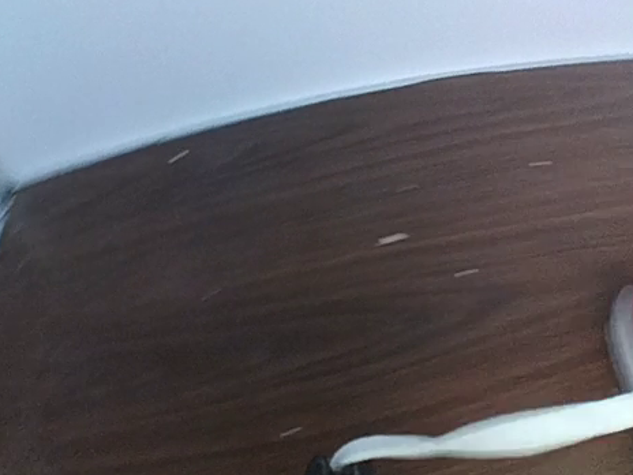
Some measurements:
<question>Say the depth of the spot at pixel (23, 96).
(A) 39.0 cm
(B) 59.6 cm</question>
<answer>(A) 39.0 cm</answer>
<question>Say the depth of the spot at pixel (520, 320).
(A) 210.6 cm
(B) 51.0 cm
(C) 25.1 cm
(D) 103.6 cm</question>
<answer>(C) 25.1 cm</answer>
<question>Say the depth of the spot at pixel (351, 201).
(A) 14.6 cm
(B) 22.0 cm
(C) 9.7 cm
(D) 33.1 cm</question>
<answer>(D) 33.1 cm</answer>
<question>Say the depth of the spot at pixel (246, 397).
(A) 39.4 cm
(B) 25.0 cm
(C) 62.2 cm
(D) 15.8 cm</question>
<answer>(B) 25.0 cm</answer>
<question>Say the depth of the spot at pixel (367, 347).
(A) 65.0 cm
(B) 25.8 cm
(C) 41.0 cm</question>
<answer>(B) 25.8 cm</answer>
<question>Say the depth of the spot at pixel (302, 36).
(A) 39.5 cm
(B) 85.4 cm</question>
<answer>(A) 39.5 cm</answer>
